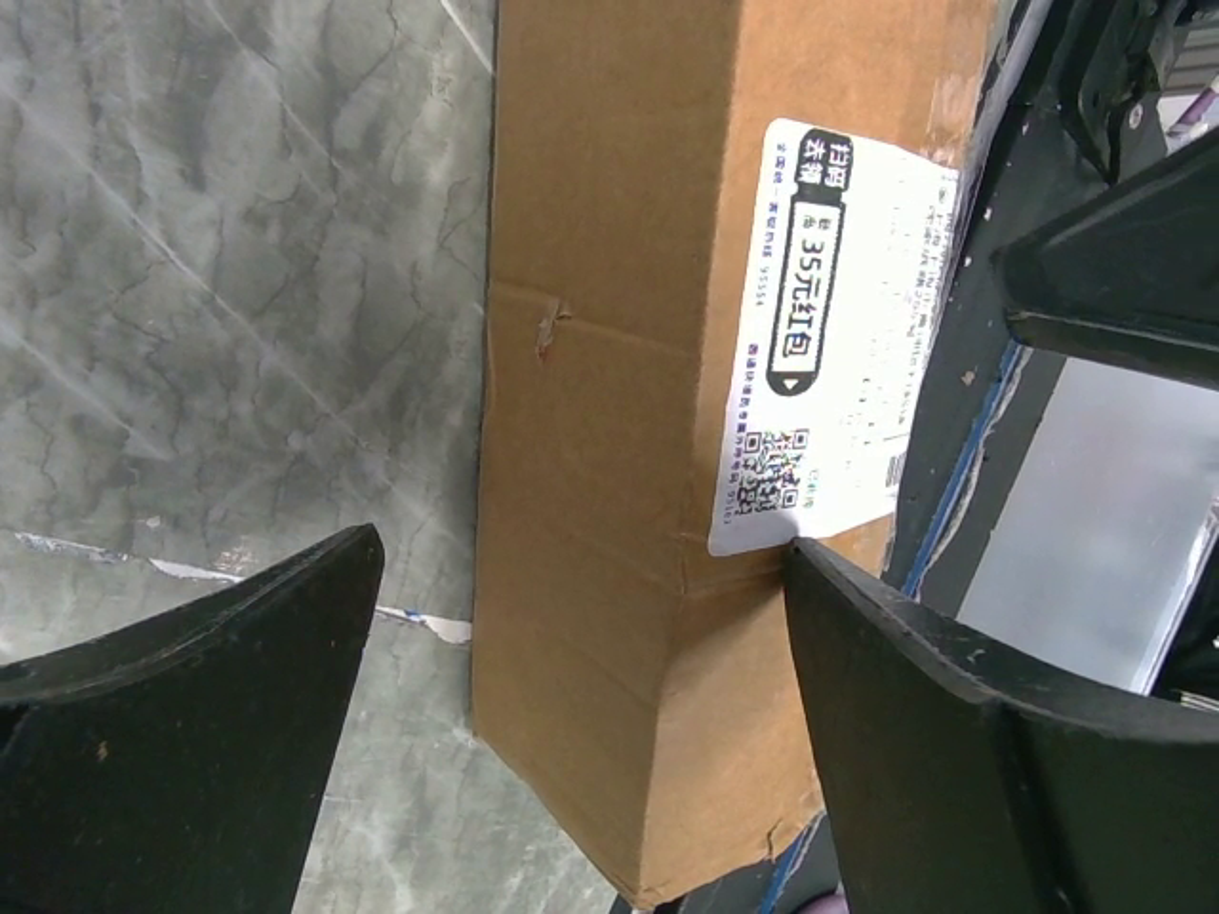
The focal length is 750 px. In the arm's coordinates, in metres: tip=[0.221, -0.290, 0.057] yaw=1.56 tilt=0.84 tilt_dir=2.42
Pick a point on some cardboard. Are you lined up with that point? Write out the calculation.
Cardboard: pixel (637, 695)
Spot straight below the gripper: (577, 550)
Error right in the picture: about 0.001 m
Error up in the picture: about -0.024 m
Picture right, in the arm's axes = (cos(yaw), sin(yaw)) = (cos(1.56), sin(1.56)) = (0.011, 1.000)
Picture up, in the arm's axes = (-sin(yaw), cos(yaw)) = (-1.000, 0.011)
Move = error right * picture right + error up * picture up = 0.001 * (0.011, 1.000) + (-0.024) * (-1.000, 0.011) = (0.024, 0.001) m
Target = tip + move = (0.221, -0.290) + (0.024, 0.001) = (0.245, -0.289) m
Distance to move = sqrt(0.024^2 + 0.001^2) = 0.024 m
Lined up (within 0.02 m)? 0.024 >= 0.02, so no
